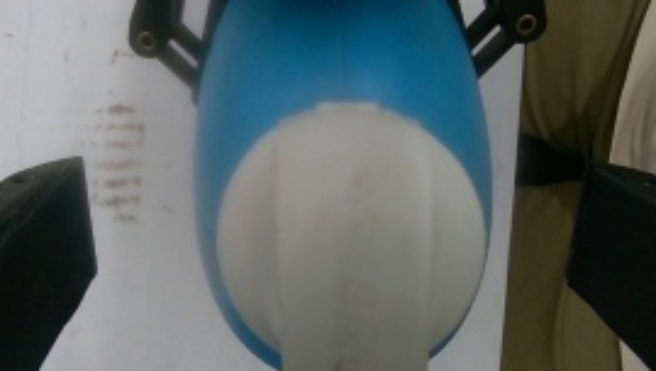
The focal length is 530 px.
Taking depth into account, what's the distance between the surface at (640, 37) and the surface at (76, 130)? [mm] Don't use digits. three hundred eighty-six millimetres
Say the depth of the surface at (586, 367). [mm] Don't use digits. four hundred twenty millimetres
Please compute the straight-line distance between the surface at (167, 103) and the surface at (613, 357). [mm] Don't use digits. three hundred sixty-two millimetres
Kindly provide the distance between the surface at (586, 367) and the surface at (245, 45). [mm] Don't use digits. four hundred nine millimetres
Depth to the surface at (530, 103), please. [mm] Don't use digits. four hundred forty-six millimetres
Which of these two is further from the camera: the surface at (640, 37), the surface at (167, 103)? the surface at (640, 37)
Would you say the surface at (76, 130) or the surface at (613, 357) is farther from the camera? the surface at (613, 357)
